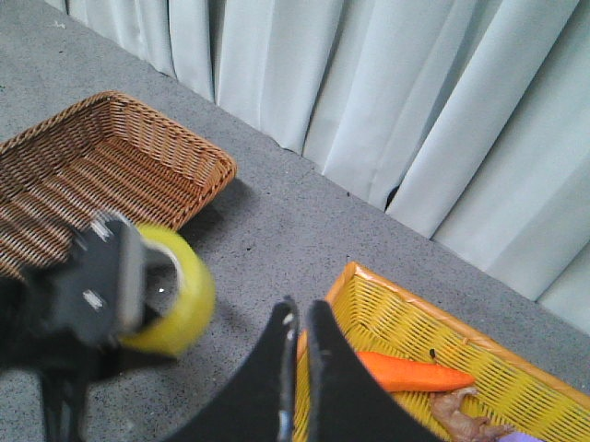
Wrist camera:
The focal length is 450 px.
From the camera's point of view, how much farther is the point at (35, 87) than the point at (52, 209)?
=> 15.6 cm.
From the camera's point of view, how much farther is the point at (495, 303) than the point at (404, 55)?
=> 11.2 cm.
What depth does the camera see the point at (478, 159) at?
=> 55.2 cm.
Estimate the camera's range to the point at (191, 241).
=> 58.6 cm.
Range to the point at (71, 199)?
=> 58.1 cm.
Say how far the point at (52, 209) is from the point at (35, 87).
=> 27.3 cm.
